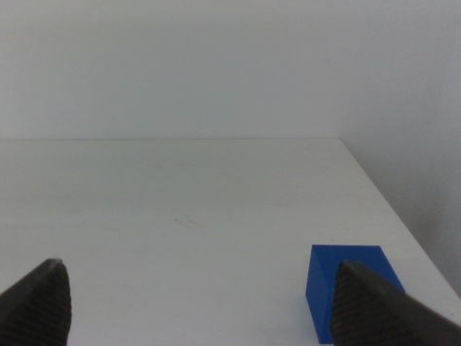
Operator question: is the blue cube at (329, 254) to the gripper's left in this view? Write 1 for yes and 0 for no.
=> 0
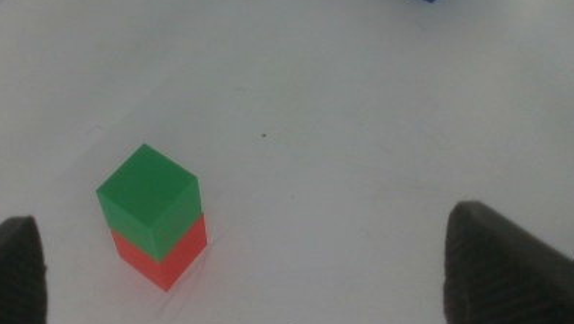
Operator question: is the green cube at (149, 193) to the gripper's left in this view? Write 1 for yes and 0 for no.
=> 1
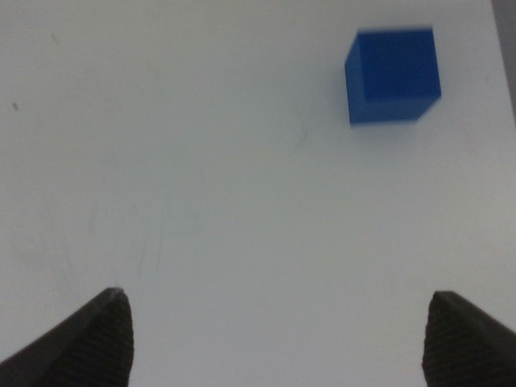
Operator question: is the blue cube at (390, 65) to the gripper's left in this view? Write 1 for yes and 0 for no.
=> 0
